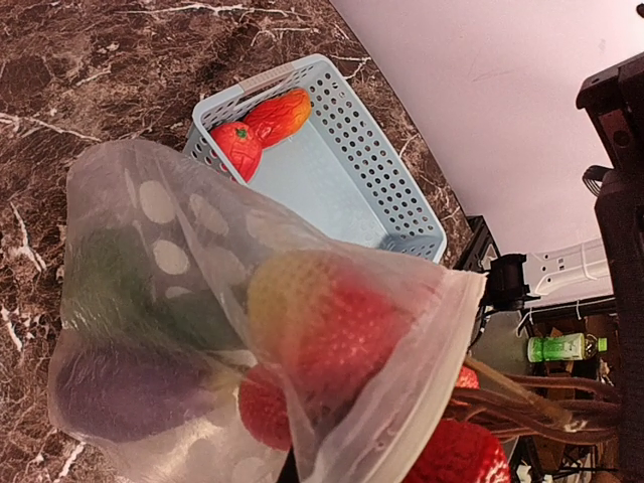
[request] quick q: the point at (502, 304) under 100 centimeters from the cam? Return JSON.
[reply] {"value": true}
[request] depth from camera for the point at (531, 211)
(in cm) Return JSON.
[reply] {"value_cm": 64.1}
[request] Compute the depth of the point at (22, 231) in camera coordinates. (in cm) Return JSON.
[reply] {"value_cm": 22.7}
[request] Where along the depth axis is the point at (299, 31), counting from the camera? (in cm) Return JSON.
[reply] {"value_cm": 49.4}
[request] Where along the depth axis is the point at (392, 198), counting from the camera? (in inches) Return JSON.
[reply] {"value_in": 17.8}
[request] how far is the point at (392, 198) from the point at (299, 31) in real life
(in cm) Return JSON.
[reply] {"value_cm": 31.8}
